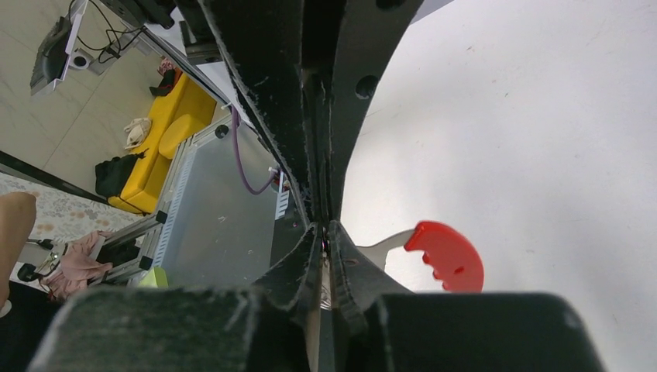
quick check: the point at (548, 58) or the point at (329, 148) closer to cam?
the point at (329, 148)
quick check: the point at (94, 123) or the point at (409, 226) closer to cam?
the point at (409, 226)
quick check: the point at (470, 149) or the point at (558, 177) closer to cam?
the point at (558, 177)
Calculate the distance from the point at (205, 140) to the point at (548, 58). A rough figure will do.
~32 in
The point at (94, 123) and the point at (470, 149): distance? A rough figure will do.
~114 in
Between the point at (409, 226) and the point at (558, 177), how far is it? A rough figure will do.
~7 in
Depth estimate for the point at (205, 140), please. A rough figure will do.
~37 in
